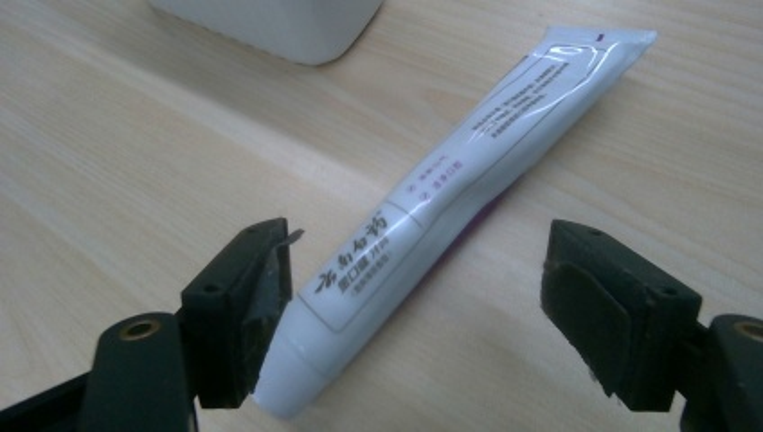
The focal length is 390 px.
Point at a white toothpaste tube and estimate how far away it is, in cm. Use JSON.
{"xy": [337, 310], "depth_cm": 12.8}
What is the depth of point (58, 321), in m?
0.176
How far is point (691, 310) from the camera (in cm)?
6.2
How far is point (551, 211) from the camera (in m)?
0.156
